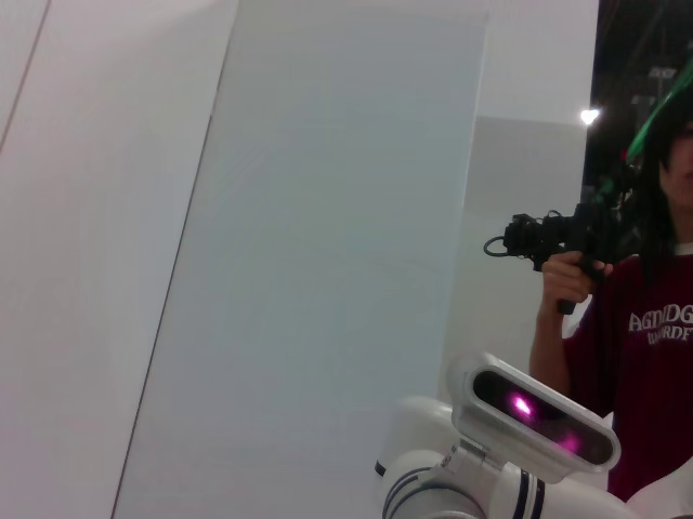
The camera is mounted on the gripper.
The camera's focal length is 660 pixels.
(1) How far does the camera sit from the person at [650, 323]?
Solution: 91.1 centimeters
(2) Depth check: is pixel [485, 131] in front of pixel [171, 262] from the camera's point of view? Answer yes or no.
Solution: no
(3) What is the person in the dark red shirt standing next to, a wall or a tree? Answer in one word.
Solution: Wall
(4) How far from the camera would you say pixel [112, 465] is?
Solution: 81.2 centimeters
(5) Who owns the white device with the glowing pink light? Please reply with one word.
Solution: Unknown
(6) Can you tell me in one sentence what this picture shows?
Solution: A white robotic device with a dark sensor bar glowing pink sits in front of pale panels, while a person in a dark red shirt at the right holds up a black handheld device.
